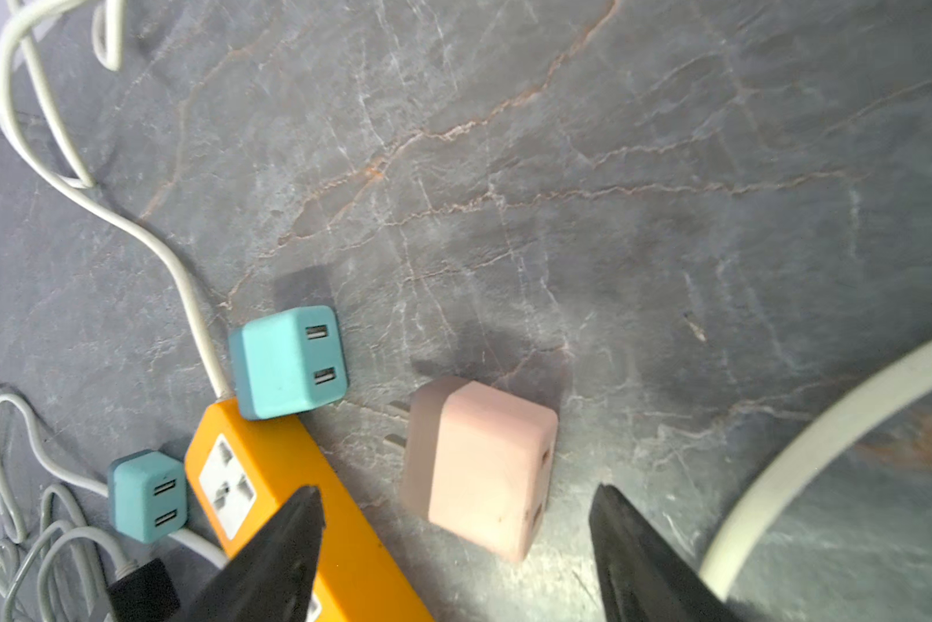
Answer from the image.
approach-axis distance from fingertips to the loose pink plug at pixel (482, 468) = 2cm
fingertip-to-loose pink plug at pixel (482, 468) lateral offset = Right: 1cm
